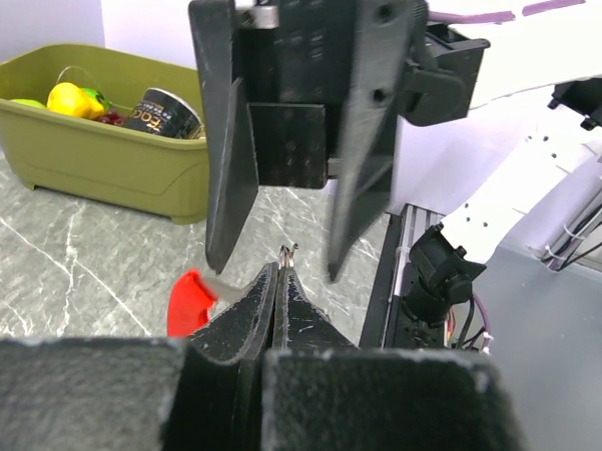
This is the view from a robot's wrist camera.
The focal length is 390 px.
[request] What is the distance between the camera and the spot at pixel (x=15, y=19), in cm?
[reply] 63.7
[request] What is the distance between the camera and the spot at pixel (x=299, y=105), in cm?
[reply] 19.9
[request] What is the distance between the camera and the spot at pixel (x=519, y=348), in cm?
[reply] 58.5
[request] What is the distance between the camera and the spot at pixel (x=542, y=180), in cm?
[reply] 43.0
[request] What is the distance between the camera and the spot at pixel (x=110, y=0), in cm?
[reply] 76.9
[request] What is the distance between the camera and the spot at pixel (x=110, y=39), in cm?
[reply] 81.7
